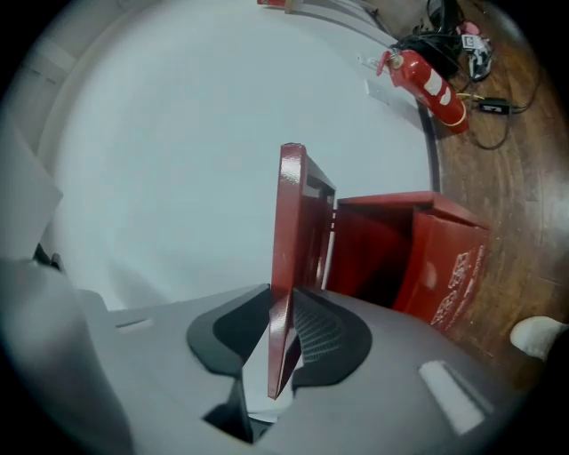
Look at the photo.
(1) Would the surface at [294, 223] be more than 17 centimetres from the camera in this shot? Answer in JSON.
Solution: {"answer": false}
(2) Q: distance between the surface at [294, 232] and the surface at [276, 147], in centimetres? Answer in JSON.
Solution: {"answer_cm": 21.6}
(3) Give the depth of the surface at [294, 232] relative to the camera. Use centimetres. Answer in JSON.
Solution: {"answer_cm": 9.7}
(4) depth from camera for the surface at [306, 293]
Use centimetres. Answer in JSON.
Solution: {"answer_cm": 9.1}
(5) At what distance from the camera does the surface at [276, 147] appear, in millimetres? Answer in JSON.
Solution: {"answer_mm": 240}
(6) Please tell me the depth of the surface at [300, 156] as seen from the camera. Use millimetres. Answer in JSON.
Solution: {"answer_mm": 94}
